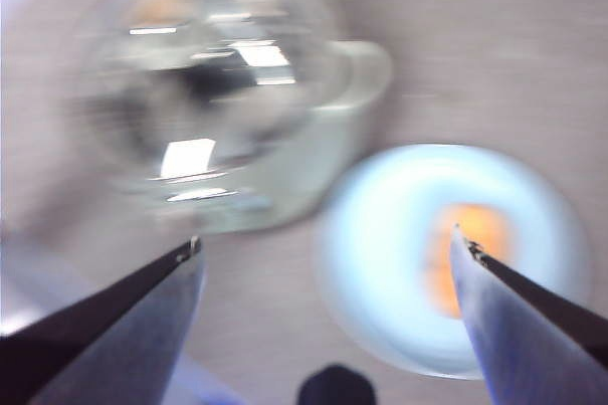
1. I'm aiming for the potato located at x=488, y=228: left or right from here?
Going by the photo, right.
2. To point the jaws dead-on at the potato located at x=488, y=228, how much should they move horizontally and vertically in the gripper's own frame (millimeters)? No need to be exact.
It's 123mm right and 101mm down.
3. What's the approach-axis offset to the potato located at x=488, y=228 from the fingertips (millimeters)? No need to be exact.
Roughly 191mm ahead of the tips.
